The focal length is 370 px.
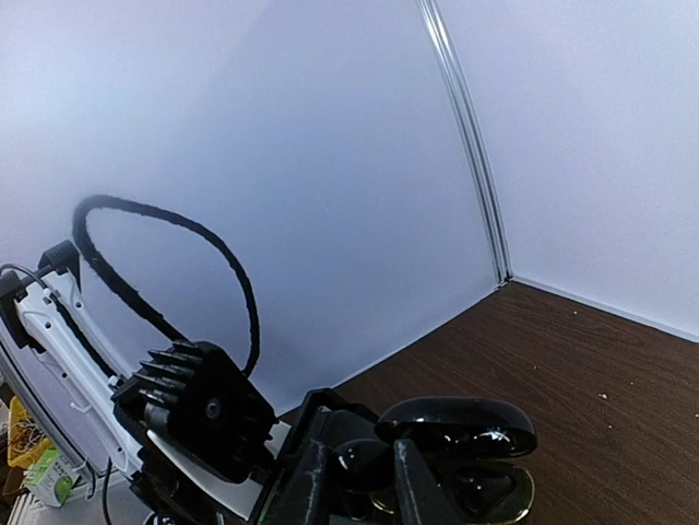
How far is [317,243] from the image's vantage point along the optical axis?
0.652m

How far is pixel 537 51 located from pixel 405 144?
0.307m

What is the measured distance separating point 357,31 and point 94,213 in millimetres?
563

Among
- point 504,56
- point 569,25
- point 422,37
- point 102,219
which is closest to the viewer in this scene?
point 569,25

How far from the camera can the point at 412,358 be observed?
2.149ft

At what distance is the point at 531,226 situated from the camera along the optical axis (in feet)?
2.290

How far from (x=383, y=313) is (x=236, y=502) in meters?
0.610

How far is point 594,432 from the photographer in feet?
1.183

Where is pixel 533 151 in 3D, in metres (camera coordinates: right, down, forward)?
(0.330, -0.200, 0.610)

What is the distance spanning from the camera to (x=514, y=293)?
722 millimetres

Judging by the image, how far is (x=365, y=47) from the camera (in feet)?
2.026

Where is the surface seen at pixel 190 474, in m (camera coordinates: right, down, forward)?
(-0.065, 0.084, 0.120)

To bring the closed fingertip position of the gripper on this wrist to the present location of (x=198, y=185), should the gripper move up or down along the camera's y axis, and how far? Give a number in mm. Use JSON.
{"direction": "up", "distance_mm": 174}

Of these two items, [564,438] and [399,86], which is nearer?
[564,438]

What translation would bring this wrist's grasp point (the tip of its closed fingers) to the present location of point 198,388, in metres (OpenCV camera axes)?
(-0.050, -0.015, 0.012)

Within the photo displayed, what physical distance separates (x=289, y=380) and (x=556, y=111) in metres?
0.680

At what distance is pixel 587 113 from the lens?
47.0 centimetres

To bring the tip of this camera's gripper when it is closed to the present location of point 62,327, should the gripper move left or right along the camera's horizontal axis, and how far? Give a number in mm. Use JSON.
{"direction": "left", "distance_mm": 239}

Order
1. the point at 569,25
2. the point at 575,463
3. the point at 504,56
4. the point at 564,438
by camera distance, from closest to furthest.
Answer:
the point at 575,463, the point at 564,438, the point at 569,25, the point at 504,56

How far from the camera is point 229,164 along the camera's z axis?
56.5 centimetres

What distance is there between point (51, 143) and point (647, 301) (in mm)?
1011

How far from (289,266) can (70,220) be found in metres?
0.389

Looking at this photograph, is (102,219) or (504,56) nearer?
(102,219)

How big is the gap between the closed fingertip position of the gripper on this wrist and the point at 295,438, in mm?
77

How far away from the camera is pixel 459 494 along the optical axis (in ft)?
0.306

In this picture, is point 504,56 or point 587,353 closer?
point 587,353

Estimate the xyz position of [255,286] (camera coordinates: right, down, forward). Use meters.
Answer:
(-0.171, 0.044, 0.618)
